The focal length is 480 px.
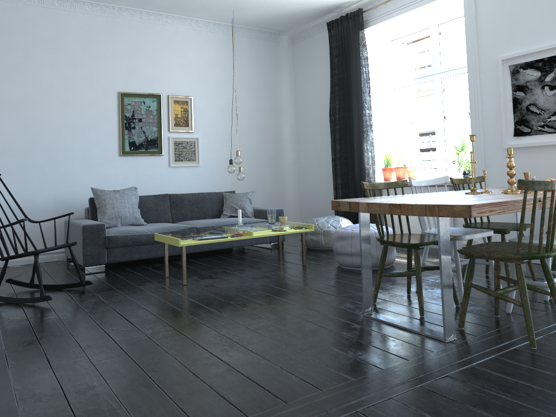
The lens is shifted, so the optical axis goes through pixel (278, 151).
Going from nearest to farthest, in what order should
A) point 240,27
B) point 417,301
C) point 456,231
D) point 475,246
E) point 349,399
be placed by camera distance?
point 349,399
point 475,246
point 417,301
point 456,231
point 240,27

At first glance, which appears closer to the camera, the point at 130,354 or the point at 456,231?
the point at 130,354

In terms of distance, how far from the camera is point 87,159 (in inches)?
229

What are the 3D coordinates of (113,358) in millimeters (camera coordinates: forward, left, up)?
(2399, 827, -1039)

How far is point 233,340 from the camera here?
2604 mm

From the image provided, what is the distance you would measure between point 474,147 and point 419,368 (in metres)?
3.25

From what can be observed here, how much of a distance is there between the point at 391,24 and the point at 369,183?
11.1ft

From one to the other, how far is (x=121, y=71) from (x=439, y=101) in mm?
3999

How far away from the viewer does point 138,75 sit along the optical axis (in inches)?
245

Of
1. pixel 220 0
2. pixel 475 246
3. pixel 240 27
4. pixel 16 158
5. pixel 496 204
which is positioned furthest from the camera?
pixel 240 27

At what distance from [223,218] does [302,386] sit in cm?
404

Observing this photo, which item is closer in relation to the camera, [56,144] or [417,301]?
[417,301]

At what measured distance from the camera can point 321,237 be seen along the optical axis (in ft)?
18.1

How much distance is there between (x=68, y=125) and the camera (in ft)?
18.8

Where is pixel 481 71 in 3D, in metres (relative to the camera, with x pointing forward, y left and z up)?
(4.85, -2.06, 0.81)

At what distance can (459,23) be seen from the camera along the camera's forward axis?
562 cm

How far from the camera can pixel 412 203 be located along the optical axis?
256 centimetres

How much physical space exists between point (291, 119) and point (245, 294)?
167 inches

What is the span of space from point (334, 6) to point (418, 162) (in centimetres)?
232

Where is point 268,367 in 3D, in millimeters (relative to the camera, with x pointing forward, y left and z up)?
(2210, 44, -1000)

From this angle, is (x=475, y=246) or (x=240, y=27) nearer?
(x=475, y=246)

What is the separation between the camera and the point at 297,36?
747 centimetres

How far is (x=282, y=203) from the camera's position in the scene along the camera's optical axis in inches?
288
